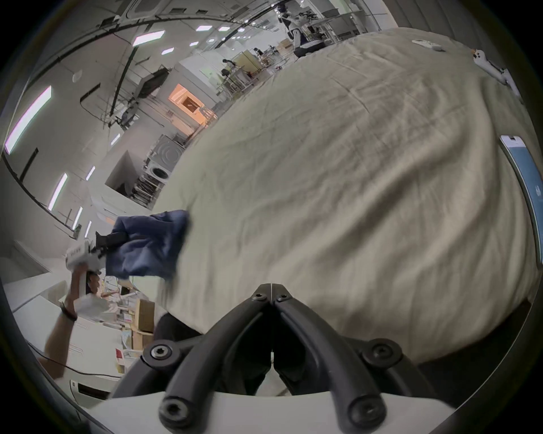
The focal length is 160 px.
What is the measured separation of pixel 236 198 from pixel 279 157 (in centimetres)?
9.6

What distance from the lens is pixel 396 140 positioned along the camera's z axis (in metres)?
0.128

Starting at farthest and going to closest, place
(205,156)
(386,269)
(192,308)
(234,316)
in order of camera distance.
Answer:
1. (205,156)
2. (192,308)
3. (386,269)
4. (234,316)

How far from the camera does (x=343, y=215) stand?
0.136 metres

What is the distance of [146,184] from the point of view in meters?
5.364

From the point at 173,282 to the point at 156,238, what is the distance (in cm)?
11.7

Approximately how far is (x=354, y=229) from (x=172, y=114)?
8.593 m

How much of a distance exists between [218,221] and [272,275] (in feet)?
0.490

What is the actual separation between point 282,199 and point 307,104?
22.6 cm

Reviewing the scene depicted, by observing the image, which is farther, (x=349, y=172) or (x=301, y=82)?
(x=301, y=82)

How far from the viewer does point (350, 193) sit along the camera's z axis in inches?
5.50

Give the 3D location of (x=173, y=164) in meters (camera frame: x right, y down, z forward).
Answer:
(-1.694, -0.898, 2.333)

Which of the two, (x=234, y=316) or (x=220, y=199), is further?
(x=220, y=199)

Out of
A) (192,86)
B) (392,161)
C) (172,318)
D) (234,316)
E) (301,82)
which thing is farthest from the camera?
(192,86)

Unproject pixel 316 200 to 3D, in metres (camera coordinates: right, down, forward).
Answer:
(0.046, -0.018, 0.162)

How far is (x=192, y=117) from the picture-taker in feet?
19.258

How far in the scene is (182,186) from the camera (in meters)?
0.568

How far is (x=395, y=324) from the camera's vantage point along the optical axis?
7.3cm

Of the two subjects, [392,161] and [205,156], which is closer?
[392,161]

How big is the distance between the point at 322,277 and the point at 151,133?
8.673 meters

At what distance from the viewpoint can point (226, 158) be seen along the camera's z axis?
37.3 centimetres

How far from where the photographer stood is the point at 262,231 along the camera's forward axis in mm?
190

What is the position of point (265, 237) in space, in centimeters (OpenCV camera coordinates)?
(-0.7, 2.3, 18.3)
